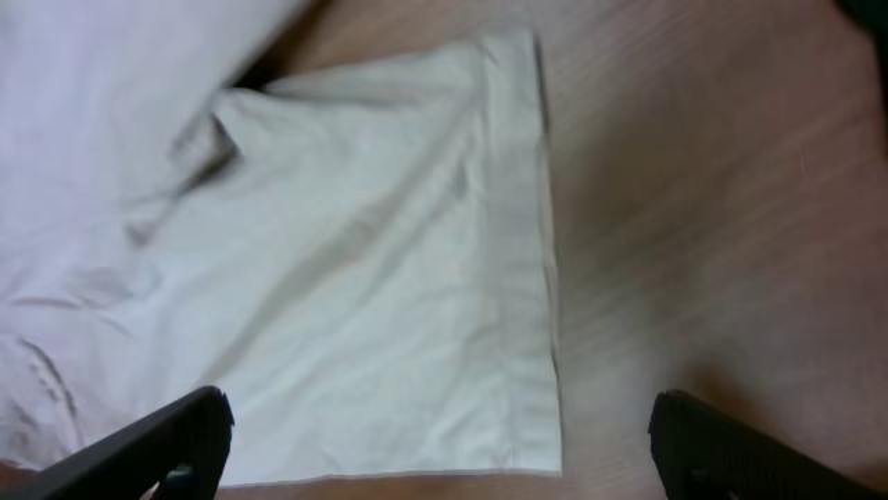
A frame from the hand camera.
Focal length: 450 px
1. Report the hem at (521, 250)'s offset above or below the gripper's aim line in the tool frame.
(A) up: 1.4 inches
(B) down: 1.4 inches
(B) down: 1.4 inches
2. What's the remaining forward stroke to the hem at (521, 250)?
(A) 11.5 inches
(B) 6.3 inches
(B) 6.3 inches
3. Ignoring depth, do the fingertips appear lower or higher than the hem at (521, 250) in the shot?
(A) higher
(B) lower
(B) lower
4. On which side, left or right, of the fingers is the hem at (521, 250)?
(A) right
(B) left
(A) right
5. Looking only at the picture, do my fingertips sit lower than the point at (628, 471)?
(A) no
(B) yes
(A) no
